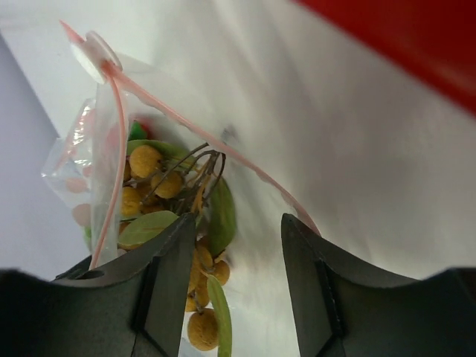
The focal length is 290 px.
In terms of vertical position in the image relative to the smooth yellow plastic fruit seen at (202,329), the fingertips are further up.
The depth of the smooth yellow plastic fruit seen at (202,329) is 7.2 in.
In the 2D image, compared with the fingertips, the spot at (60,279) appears lower.
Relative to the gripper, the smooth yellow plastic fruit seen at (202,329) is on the left.
